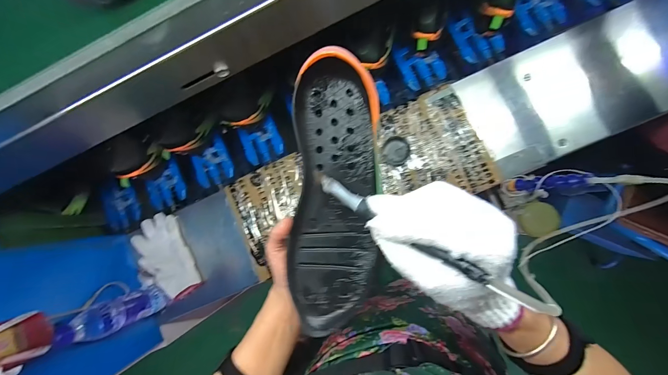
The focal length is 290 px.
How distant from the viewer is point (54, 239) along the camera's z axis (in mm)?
590

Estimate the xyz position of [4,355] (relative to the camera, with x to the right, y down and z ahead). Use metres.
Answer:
(-0.429, 0.219, 0.372)

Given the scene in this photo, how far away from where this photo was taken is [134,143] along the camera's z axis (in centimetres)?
64.6

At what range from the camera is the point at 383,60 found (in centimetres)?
60.6

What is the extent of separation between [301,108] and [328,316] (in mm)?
212

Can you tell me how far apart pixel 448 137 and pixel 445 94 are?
0.095m

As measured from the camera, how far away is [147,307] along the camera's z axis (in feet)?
2.015

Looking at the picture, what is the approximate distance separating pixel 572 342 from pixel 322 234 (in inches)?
10.11

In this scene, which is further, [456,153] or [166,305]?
[166,305]

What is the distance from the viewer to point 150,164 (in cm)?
68.6

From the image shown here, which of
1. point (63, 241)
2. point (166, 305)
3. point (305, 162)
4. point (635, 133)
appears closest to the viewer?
point (305, 162)

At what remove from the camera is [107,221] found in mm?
753

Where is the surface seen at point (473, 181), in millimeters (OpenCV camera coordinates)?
(294, -13, 604)

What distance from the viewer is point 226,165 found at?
723mm

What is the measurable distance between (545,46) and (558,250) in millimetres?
952

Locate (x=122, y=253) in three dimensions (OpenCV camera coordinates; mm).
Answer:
(-527, 166, 714)

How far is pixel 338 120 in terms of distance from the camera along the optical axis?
286mm

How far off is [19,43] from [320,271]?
804mm

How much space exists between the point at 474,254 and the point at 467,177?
450 mm

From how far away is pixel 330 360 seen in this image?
365mm

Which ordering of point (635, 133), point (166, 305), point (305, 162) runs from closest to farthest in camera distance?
point (305, 162)
point (166, 305)
point (635, 133)

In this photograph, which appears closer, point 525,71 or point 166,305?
point 166,305

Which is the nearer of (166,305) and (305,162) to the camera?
(305,162)
